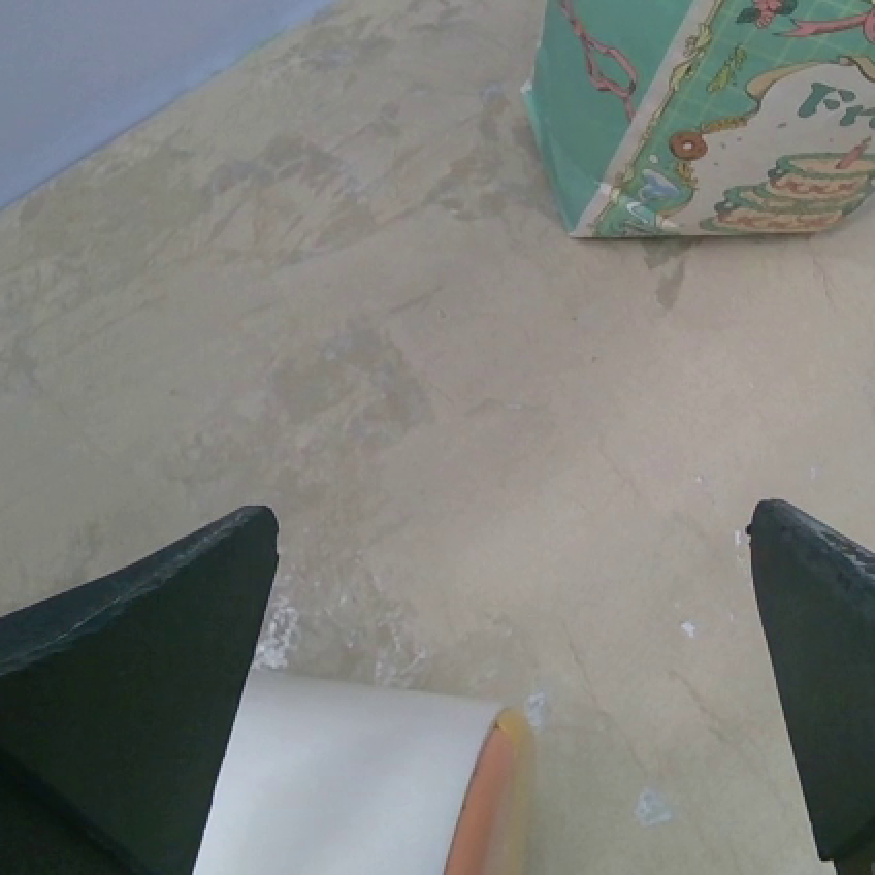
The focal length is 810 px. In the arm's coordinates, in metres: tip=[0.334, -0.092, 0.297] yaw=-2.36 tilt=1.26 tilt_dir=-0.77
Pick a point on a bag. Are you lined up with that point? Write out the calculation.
Bag: at (758, 50)
Spot straight below the gripper: (558, 669)
Error right in the picture ≈ 0.090 m
Error up in the picture ≈ 0.226 m
Picture right, in the arm's axes = (cos(yaw), sin(yaw)) = (cos(-2.36), sin(-2.36)) = (-0.710, -0.704)
Picture up, in the arm's axes = (-sin(yaw), cos(yaw)) = (0.704, -0.710)
Move = error right × picture right + error up × picture up = 0.090 × (-0.710, -0.704) + 0.226 × (0.704, -0.710) = (0.095, -0.224) m
Target = tip + move = (0.334, -0.092) + (0.095, -0.224) = (0.429, -0.316) m
Length of the move = √(0.095² + (-0.224)²) = 0.243 m
Lined up (within 0.02 m)? 0.243 ≥ 0.02, so no
